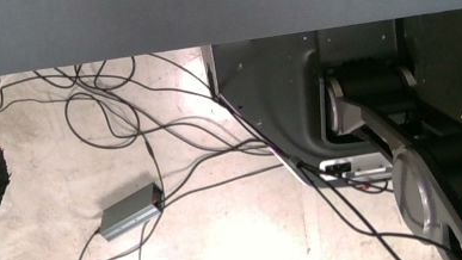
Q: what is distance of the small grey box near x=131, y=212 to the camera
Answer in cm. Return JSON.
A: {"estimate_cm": 137.1}
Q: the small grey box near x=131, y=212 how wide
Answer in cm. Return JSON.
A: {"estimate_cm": 9.1}
